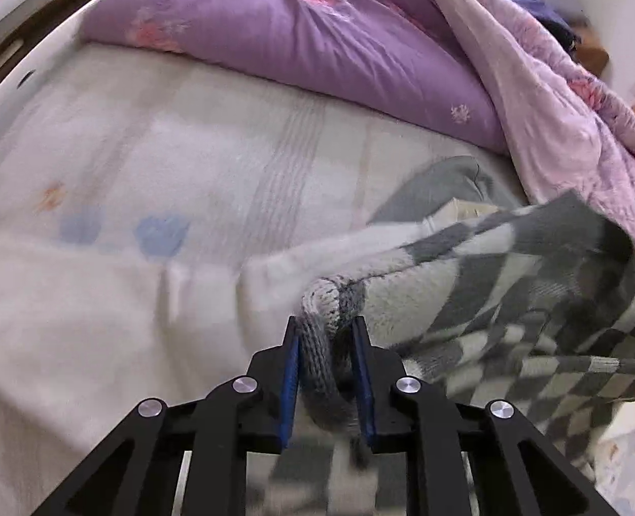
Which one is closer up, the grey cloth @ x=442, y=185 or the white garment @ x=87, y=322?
white garment
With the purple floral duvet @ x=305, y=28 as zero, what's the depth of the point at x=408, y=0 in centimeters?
7.9
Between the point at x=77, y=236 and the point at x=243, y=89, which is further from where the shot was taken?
point at x=243, y=89
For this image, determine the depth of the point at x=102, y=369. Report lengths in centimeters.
21.4
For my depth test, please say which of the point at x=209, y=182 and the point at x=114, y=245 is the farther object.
point at x=209, y=182
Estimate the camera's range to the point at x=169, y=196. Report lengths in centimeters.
29.4
